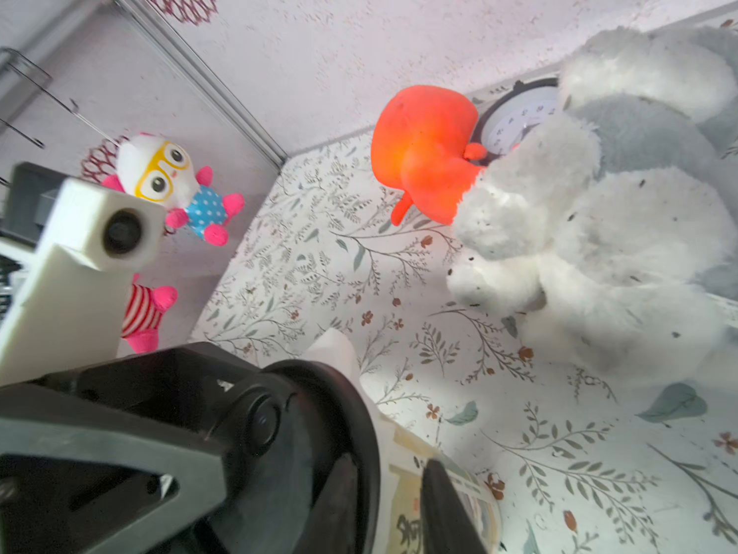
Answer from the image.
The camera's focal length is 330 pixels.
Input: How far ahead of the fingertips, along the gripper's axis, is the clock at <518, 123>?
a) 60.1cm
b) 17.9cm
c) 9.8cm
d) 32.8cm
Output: d
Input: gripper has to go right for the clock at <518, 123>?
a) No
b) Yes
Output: b
